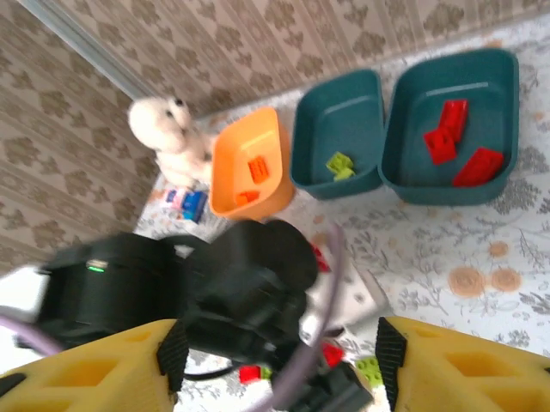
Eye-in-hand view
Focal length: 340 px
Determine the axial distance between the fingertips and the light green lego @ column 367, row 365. 21.4 centimetres more.
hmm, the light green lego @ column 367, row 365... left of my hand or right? Easy: right.
